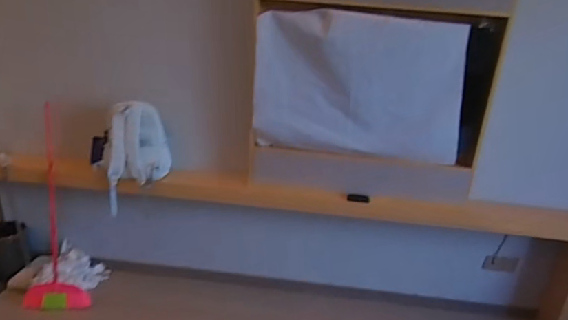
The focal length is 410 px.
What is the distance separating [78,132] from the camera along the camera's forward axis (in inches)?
86.35

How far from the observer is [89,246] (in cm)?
253.8

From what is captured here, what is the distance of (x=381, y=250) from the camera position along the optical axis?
2349 millimetres

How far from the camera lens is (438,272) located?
230.8 centimetres

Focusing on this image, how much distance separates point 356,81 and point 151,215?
1.318 m

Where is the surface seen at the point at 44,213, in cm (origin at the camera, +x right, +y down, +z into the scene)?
(-140.4, 32.2, 243.8)

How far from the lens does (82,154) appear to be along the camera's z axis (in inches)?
87.72

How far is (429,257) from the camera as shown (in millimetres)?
2302

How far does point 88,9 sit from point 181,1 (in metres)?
0.449

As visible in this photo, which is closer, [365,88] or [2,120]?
[365,88]

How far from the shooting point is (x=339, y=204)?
6.735 ft

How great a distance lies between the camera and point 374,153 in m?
1.963

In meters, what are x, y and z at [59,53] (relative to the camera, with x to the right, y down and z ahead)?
(-1.092, -0.512, 2.094)

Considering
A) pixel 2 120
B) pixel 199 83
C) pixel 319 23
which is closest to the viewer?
pixel 319 23

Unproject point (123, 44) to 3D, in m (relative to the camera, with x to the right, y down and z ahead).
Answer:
(-0.742, -0.529, 1.986)

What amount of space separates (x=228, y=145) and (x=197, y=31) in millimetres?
544

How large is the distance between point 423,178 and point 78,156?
1.799 m

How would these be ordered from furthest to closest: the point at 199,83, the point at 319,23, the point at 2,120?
the point at 2,120
the point at 199,83
the point at 319,23

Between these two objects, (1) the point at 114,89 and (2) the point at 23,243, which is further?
(2) the point at 23,243

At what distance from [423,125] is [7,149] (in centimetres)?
218.4

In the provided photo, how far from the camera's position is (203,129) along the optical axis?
6.841ft

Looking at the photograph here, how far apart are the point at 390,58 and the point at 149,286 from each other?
1918mm

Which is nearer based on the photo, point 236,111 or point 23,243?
point 236,111
